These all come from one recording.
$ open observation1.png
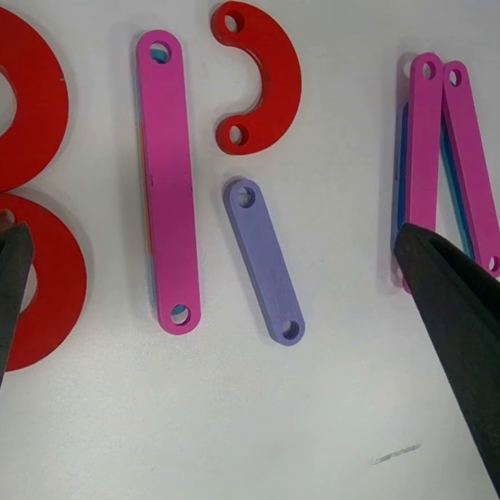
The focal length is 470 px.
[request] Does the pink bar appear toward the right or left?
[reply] left
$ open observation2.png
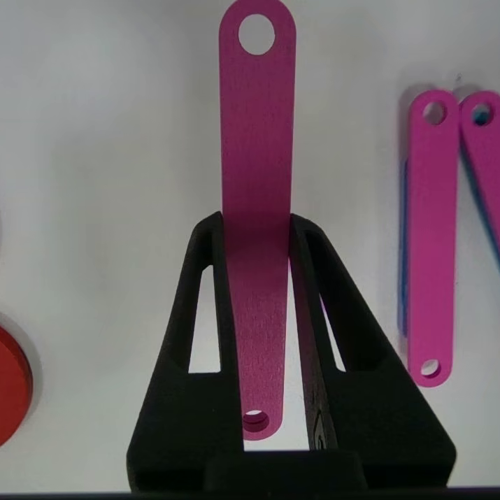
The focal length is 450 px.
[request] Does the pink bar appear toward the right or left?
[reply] right
